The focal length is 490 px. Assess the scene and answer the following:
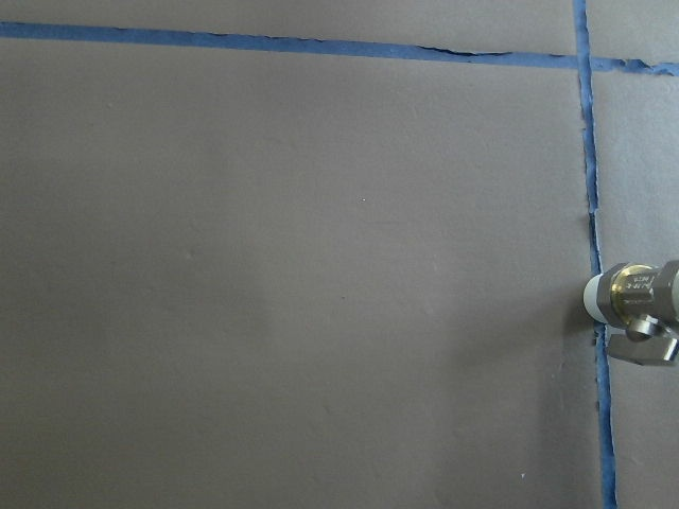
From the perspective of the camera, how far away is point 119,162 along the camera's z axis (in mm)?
294

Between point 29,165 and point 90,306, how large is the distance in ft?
0.297

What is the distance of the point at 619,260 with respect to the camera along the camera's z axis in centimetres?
32.7

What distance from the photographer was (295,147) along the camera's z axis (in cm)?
30.8

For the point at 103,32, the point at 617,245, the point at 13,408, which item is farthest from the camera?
the point at 617,245

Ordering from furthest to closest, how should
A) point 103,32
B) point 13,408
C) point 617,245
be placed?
point 617,245 > point 103,32 > point 13,408

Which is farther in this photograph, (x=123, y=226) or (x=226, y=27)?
(x=226, y=27)

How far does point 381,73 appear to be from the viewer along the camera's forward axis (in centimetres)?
32.1

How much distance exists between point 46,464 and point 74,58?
236mm

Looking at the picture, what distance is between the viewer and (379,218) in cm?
31.0

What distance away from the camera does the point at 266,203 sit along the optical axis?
11.89 inches

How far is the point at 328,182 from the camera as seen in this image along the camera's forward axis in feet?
1.012

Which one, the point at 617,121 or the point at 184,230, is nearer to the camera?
the point at 184,230

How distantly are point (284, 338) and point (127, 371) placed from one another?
3.56 inches

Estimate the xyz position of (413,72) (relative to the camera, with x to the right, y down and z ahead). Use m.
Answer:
(0.048, -0.121, 0.324)

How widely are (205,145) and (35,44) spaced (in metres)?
0.118

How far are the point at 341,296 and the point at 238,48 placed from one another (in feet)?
0.554

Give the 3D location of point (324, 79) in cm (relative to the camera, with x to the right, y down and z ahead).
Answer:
(-1.0, -11.4, 31.6)

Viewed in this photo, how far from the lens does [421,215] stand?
31.4 centimetres

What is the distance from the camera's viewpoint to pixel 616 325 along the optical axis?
29.3 centimetres

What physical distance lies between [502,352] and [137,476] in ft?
0.744

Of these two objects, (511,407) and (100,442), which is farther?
(511,407)

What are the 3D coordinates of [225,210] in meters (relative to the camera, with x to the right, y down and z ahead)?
(-0.069, -0.028, 0.298)
